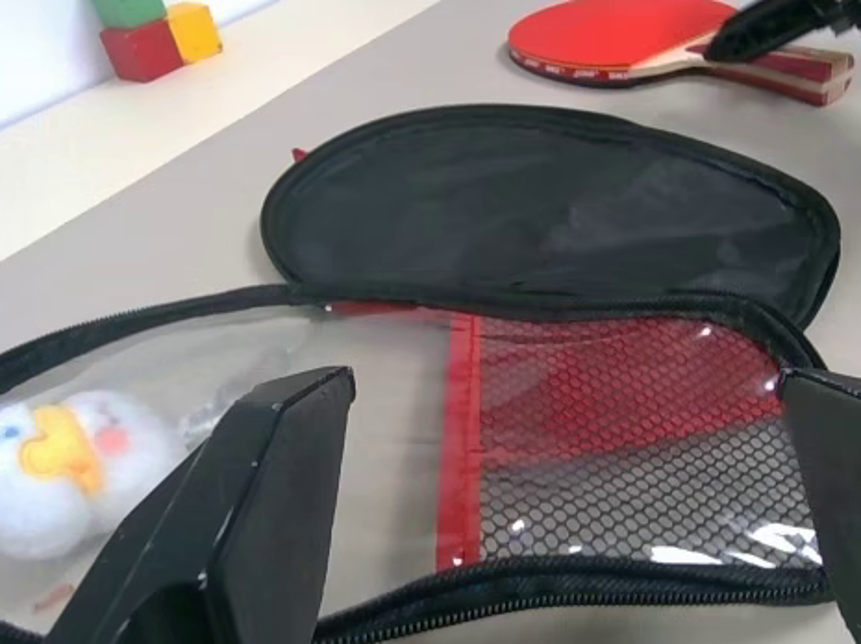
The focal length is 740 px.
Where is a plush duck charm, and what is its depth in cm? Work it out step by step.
Pixel: (41, 478)
Edge pixels: (51, 405), (74, 544)
Span in the image = sqrt((74 - 51)^2 + (544 - 405)^2) = 141 px
True span: about 4.1 cm
Distance = focal length * true span / span in the image = 740 * 4.1 / 141 = 21.5 cm
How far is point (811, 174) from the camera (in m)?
0.354
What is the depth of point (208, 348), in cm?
30.6
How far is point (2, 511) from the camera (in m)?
0.200
